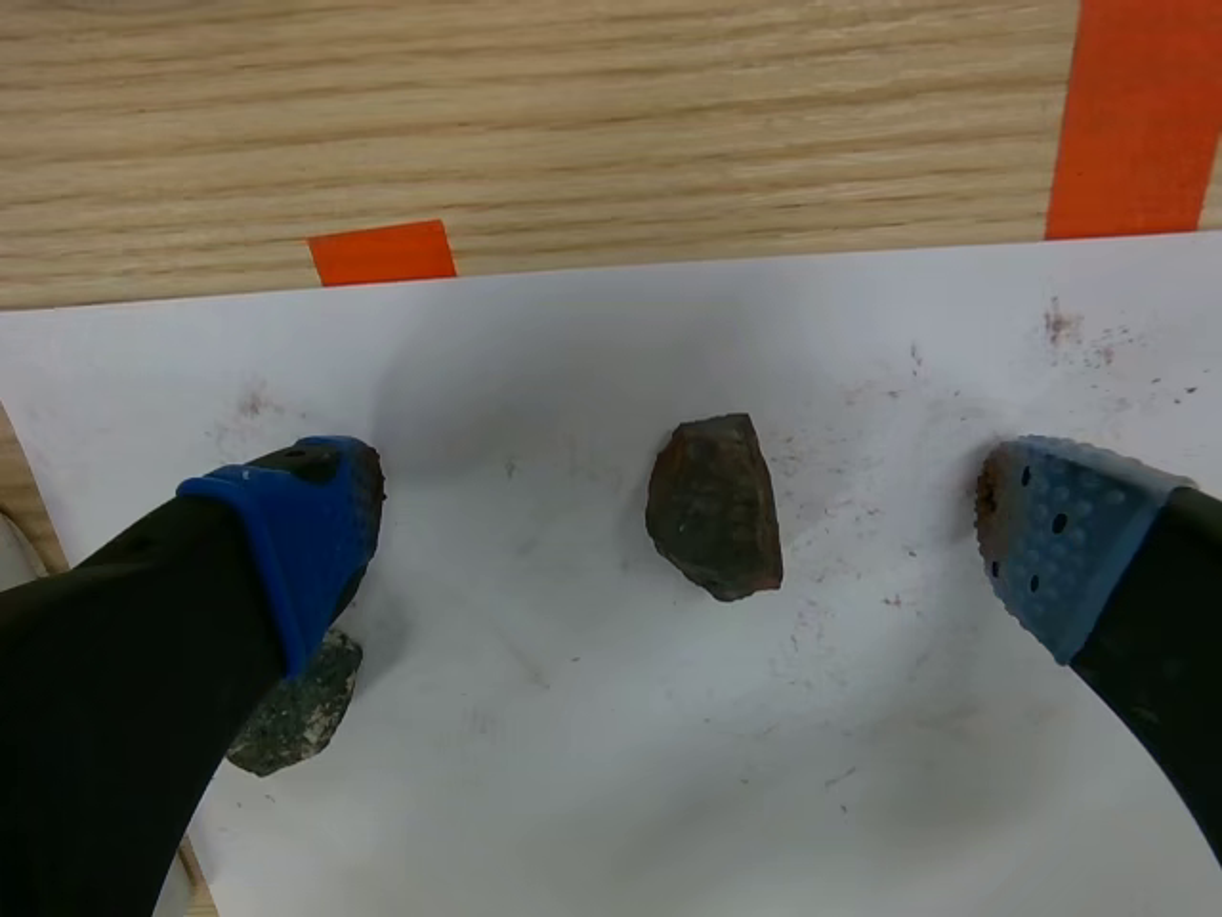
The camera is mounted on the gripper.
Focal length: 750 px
A grasp on the dark reddish-brown mineral at column 711, row 514 requires a jaw opening of about 1.9 centimetres.
End to end, the dark reddish-brown mineral at column 711, row 514 spans about 2.7 centimetres.
The dark reddish-brown mineral at column 711, row 514 lies at roughly 10.3 centimetres from the camera.
From the lens, the white paper sheet at column 575, row 736 is about 14.3 centimetres away.
